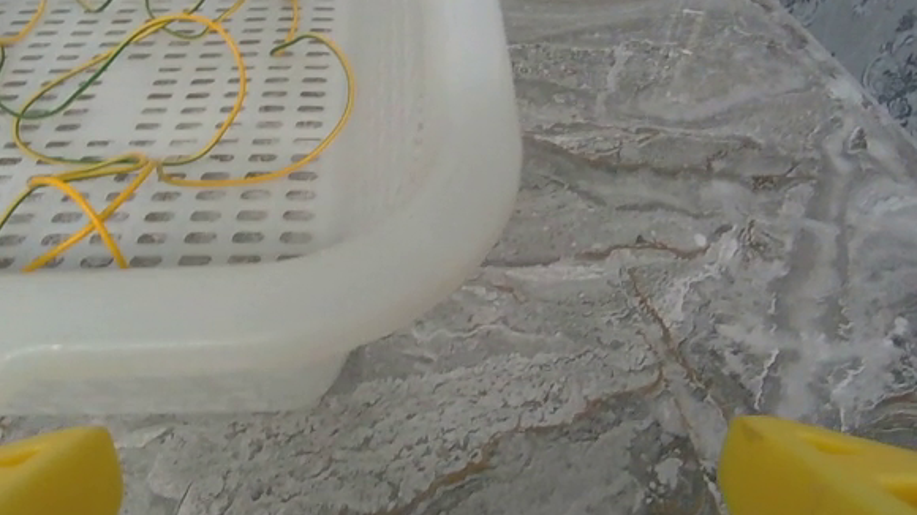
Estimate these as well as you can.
Query: From where this photo was taken, how far away is the white basket at (215,324) in centimetres? Write numbers in words.
Result: seven centimetres
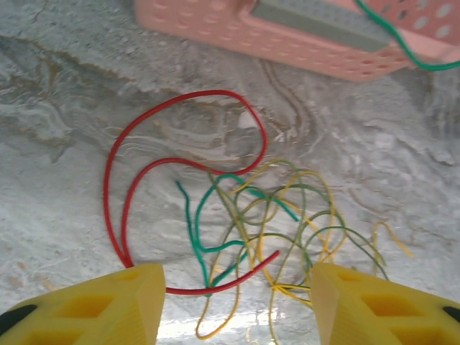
Query: From where this photo was taken, how far away is the pink basket at (221,23) in centimetres? Write numbers in words.
Result: seventeen centimetres
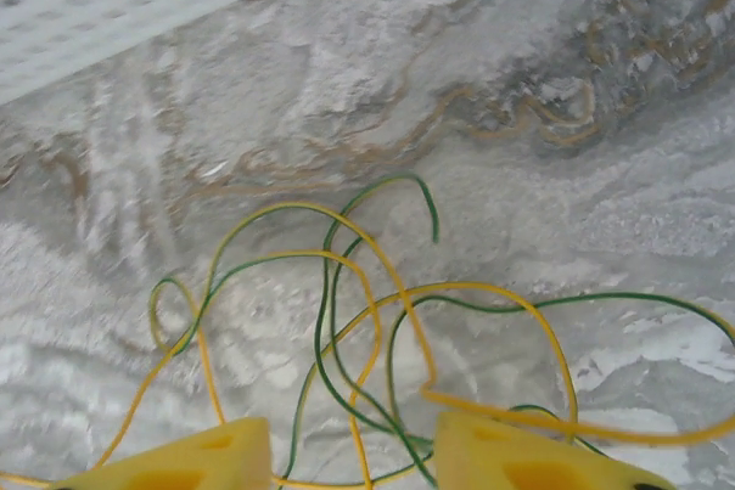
Query: From where this photo was taken, how far away is the white perforated plastic basket at (35,24) in centimetres? Write numbers in words.
Result: fourteen centimetres
